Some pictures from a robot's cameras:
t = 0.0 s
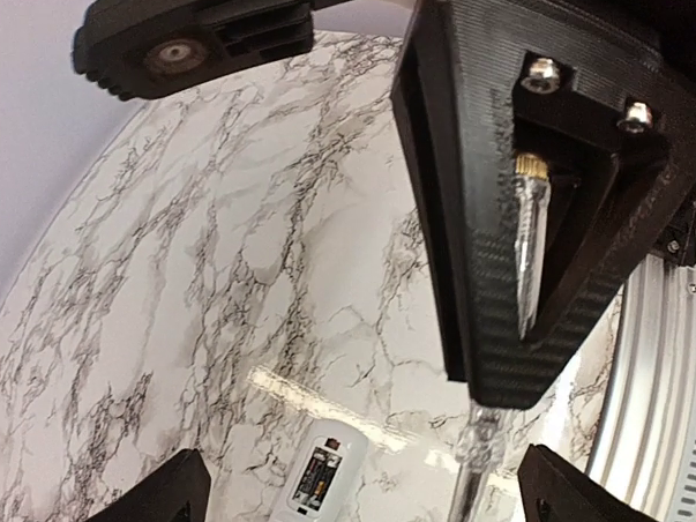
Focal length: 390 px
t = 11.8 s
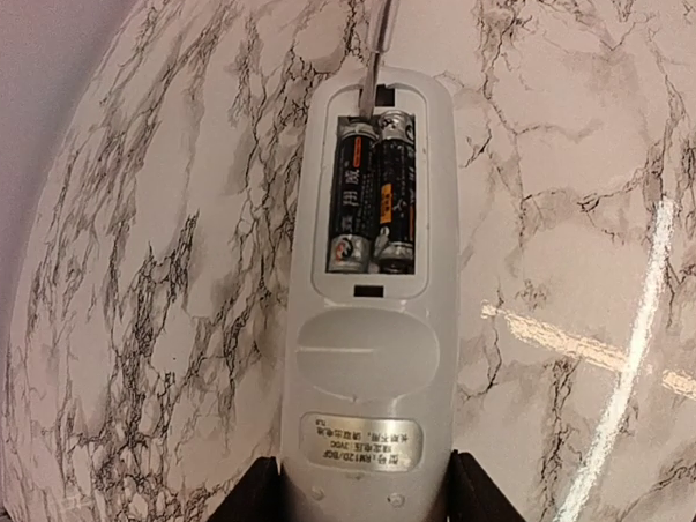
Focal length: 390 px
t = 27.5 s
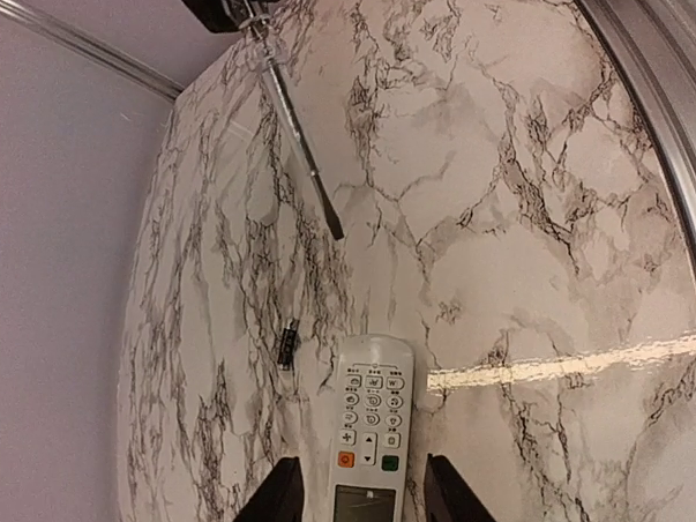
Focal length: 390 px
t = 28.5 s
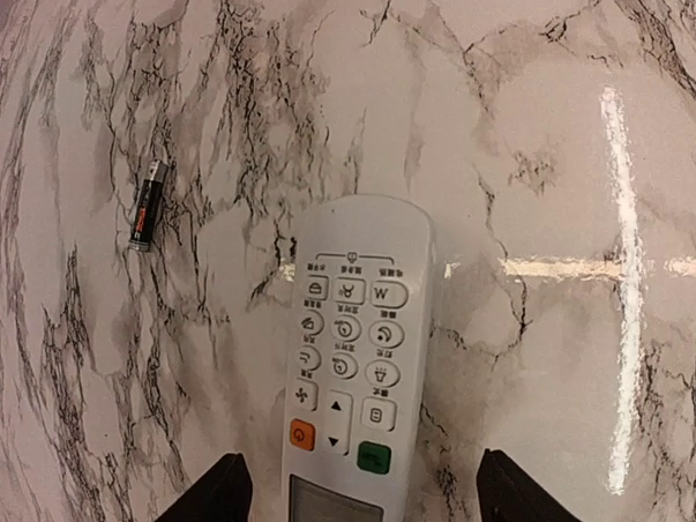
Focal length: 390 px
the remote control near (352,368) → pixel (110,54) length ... 0.247 metres.
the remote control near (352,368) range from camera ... 0.107 metres.
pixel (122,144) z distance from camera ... 0.183 metres.
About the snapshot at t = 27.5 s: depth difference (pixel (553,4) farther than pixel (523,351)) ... 0.041 metres.
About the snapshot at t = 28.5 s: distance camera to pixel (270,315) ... 0.146 metres.
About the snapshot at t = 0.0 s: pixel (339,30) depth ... 0.577 metres.
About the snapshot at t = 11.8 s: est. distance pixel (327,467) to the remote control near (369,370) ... 0.024 metres.
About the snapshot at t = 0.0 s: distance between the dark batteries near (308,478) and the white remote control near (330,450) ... 0.027 metres.
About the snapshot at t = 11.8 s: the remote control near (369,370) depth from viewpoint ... 0.084 metres.
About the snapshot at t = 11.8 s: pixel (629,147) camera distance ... 0.178 metres.
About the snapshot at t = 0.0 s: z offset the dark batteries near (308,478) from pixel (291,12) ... 0.180 metres.
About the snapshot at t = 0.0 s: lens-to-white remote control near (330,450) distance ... 0.260 metres.
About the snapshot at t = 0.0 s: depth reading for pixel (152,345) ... 0.345 metres.
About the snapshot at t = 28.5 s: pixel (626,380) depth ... 0.103 metres.
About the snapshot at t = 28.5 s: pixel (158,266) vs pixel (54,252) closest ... Pixel (158,266).
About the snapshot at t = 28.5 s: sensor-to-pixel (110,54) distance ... 0.199 metres.
